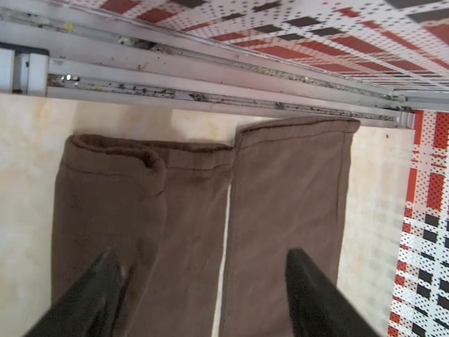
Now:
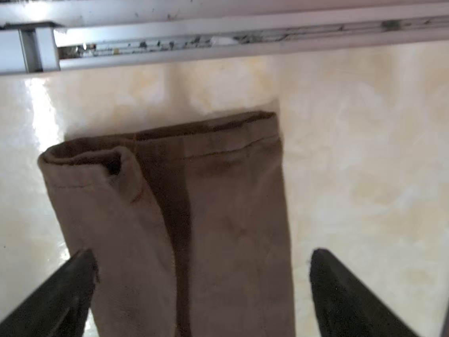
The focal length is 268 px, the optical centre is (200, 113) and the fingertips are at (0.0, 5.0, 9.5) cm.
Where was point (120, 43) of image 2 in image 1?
[102, 81]
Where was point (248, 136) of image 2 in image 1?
[216, 161]
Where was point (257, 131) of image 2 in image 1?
[221, 158]
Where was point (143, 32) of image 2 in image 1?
[123, 76]
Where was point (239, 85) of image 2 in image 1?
[197, 132]
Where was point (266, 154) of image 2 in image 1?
[223, 177]
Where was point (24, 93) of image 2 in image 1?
[18, 113]
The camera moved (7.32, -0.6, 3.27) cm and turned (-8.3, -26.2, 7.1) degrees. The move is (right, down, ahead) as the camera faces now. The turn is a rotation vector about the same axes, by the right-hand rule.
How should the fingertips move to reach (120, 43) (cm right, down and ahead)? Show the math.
Match in image 1: (102, 81)
Lens distortion: small
Without the rotation = (102, 81) rotated by (8.3, 26.2, -7.1) degrees = (222, 48)
Shift in x = 222 - 120 = 102 px
Pixels from centre = 222 - 200 = 22 px
Depth = (focal length * move right - pixels from centre * move ahead) / shift = (268 * 7.32 - 22 * 3.27) / 102 = (1961.76 - 71.94) / 102 = 1889.82 / 102 = 18.5 cm
Right of the camera: about -5.5 cm
Down from the camera: about -4.5 cm
Offset = (right, down, depth) - fingertips = (-5.5, -4.5, 18.5) - (0.0, 5.0, 9.5) = (-5.5, -9.5, 9.0) cm
Between the fingers? no
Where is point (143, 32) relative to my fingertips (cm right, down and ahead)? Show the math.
Match in image 1: (123, 76)
Lens distortion: small
Without the rotation = (123, 76) rotated by (8.3, 26.2, -7.1) degrees = (241, 39)
Shift in x = 241 - 143 = 98 px
Pixels from centre = 241 - 200 = 41 px
Depth = (focal length * move right - pixels from centre * move ahead) / shift = (268 * 7.32 - 41 * 3.27) / 98 = (1961.76 - 134.07) / 98 = 1827.69 / 98 = 18.6 cm
Right of the camera: about -4.0 cm
Down from the camera: about -5.3 cm
Offset = (right, down, depth) - fingertips = (-4.0, -5.3, 18.6) - (0.0, 5.0, 9.5) = (-4.0, -10.3, 9.1) cm
Between the fingers? no
